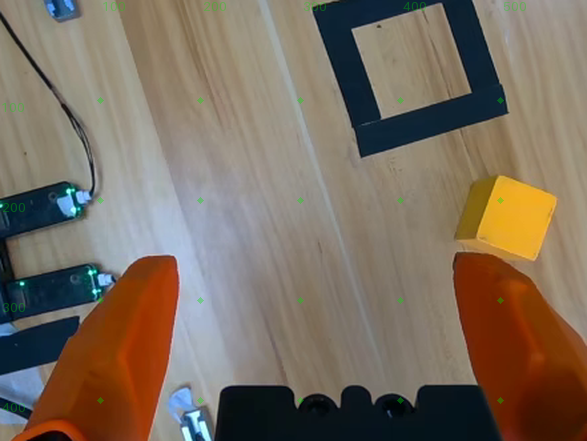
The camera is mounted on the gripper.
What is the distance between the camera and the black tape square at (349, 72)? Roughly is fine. 13 in
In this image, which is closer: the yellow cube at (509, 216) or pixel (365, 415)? pixel (365, 415)
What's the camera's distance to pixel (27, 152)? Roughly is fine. 13 in
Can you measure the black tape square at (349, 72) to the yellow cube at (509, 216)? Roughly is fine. 5 in
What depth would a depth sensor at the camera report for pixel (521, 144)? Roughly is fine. 13 in
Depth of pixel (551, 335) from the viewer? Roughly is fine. 4 in
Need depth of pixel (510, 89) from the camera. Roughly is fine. 14 in
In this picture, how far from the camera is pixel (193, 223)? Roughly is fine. 13 in
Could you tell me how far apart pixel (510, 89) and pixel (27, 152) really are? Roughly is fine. 12 in
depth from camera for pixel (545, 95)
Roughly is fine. 14 in
